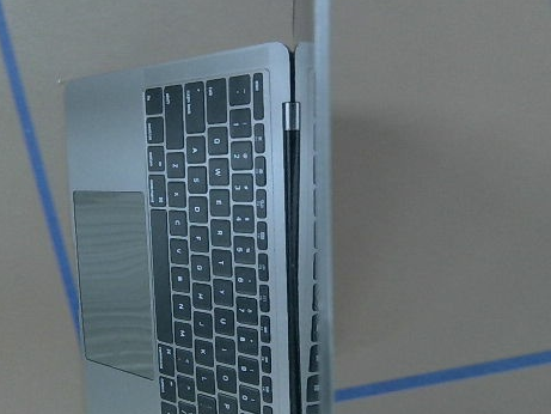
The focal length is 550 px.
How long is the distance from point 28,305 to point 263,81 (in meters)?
0.297

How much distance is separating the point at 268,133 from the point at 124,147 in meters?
0.138

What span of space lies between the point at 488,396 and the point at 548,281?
0.099 m

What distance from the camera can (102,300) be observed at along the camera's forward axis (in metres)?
0.440

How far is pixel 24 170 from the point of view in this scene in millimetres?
465

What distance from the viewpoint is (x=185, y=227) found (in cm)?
37.8

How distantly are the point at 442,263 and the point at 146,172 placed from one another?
0.229 m

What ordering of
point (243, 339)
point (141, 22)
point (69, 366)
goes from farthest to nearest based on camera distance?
point (69, 366) → point (141, 22) → point (243, 339)

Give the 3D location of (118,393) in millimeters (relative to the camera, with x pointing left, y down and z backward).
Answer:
(125, 149, -441)

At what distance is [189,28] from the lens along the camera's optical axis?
0.432 metres

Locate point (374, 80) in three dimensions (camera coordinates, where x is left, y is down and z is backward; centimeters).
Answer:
(-7.3, -9.3, -41.1)

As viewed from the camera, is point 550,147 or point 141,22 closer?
point 550,147

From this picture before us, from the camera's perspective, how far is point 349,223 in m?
0.423

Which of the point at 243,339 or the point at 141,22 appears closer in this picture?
the point at 243,339

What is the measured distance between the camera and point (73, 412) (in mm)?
479

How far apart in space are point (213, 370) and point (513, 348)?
224 mm

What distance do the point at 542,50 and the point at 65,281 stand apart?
40.8cm

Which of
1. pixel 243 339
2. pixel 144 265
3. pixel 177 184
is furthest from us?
pixel 144 265

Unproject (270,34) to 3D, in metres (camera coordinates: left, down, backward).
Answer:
(0.004, -0.129, -0.420)

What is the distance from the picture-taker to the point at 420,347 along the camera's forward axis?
423 millimetres

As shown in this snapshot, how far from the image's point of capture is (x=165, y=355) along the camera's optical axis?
40.4cm

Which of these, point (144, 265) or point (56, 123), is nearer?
point (144, 265)

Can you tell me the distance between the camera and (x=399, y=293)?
1.384ft
